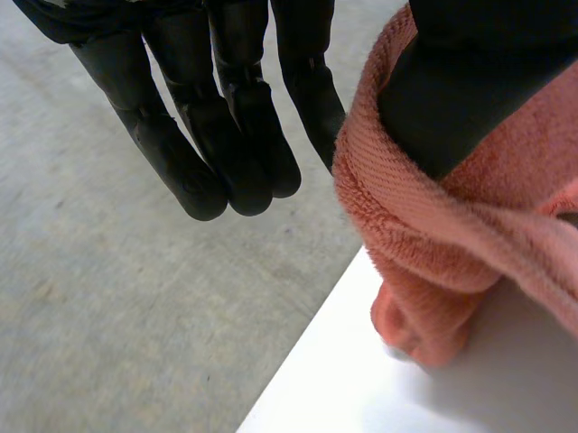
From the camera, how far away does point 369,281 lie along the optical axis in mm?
641

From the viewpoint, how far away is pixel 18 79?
0.61 m

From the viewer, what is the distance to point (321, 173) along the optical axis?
776 mm

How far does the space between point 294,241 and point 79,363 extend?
0.43m

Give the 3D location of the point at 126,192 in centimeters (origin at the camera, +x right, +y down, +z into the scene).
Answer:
(-29.2, -4.8, 63.3)

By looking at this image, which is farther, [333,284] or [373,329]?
[333,284]

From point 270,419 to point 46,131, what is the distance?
0.62 m

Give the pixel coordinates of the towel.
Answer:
(424, 234)

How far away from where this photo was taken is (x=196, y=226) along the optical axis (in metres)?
0.67

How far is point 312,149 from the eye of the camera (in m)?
0.78

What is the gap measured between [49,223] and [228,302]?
0.33 metres

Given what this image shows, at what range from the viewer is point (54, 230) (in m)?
0.58

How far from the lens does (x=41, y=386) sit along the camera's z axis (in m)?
0.55

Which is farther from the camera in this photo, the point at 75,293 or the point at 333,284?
the point at 333,284

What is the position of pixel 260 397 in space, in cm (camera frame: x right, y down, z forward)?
(-5.5, 33.3, 65.9)

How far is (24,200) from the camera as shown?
578 millimetres

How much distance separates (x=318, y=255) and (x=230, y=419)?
34.8 centimetres
